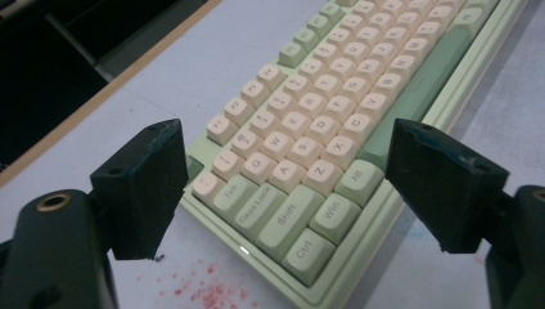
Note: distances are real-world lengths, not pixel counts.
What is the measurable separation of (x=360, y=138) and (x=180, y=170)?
10.3 centimetres

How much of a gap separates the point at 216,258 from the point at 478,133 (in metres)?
0.178

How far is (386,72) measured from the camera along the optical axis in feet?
0.608

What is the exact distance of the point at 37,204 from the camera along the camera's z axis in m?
0.069

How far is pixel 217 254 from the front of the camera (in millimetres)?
179

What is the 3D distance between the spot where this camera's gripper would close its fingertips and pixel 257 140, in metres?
0.075

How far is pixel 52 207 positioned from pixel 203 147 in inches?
5.32

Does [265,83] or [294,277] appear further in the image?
[265,83]

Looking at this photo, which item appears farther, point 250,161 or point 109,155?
point 109,155

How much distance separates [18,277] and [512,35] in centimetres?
28.6

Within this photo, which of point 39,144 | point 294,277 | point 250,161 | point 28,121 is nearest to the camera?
point 294,277

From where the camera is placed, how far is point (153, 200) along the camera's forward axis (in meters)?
0.081

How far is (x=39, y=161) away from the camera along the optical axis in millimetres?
342

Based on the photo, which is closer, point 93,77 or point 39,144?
point 39,144

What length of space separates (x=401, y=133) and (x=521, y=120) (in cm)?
12.0

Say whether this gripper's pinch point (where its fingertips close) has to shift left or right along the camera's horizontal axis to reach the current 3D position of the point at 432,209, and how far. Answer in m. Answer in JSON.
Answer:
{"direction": "right", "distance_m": 0.044}

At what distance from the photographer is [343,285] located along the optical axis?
0.417 ft

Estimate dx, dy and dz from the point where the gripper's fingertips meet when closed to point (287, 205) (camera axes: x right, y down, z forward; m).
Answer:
(0.003, 0.031, 0.040)

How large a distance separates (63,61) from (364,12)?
1614 millimetres

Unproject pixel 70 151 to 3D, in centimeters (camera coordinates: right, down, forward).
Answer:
(-24.2, -0.4, 33.0)

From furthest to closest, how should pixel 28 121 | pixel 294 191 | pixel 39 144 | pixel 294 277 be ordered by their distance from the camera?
pixel 28 121 → pixel 39 144 → pixel 294 191 → pixel 294 277

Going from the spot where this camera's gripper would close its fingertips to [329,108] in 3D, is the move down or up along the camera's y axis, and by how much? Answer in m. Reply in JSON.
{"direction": "up", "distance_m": 0.025}

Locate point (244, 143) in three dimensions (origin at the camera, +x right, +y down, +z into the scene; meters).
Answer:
(-0.018, -0.007, 0.181)

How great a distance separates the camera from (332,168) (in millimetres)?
152

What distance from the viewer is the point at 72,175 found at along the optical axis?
0.296m

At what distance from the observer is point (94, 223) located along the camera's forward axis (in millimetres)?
65

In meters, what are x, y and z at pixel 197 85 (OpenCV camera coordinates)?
(-0.086, -0.079, 0.317)
